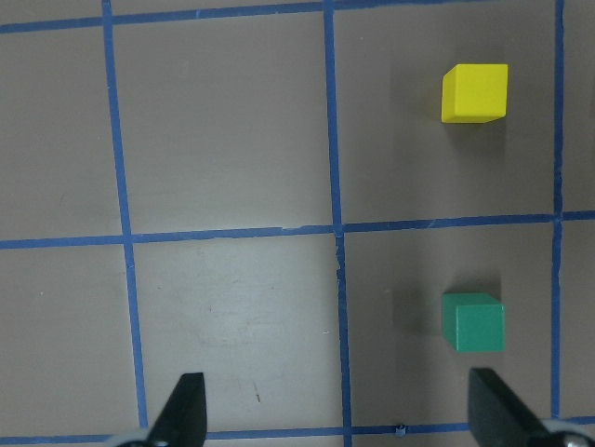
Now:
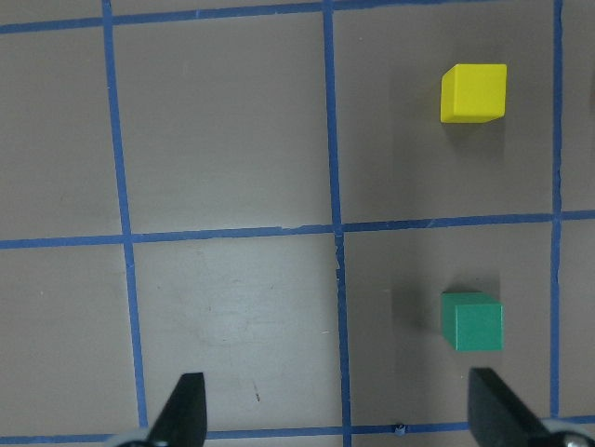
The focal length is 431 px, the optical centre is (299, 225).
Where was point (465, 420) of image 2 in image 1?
[465, 421]
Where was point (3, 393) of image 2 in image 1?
[3, 393]
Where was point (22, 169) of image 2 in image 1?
[22, 170]
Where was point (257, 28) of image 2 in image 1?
[257, 28]
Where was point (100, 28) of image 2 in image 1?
[100, 28]
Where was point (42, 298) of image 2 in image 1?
[42, 298]
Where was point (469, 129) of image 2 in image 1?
[470, 130]
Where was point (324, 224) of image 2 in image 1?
[325, 225]
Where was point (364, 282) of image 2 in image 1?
[365, 283]
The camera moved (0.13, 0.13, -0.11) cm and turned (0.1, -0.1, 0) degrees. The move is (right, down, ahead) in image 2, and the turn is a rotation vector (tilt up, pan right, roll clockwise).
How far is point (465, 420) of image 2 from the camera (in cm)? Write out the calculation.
Match in image 1: (465, 421)
Lens distortion: small
Without the rotation = (465, 421) rotated by (-0.1, 0.1, 0) degrees = (466, 422)
Disparity in y = 422 - 420 = 2 px, too small to triangulate
Depth by eye ~ 50.0 cm
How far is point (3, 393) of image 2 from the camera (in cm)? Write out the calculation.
Match in image 1: (3, 393)
Lens distortion: small
Without the rotation = (3, 393) rotated by (-0.1, 0.1, 0) degrees = (4, 394)
Disparity in x = 4 - 3 = 1 px, too small to triangulate
Depth by eye ~ 51.2 cm
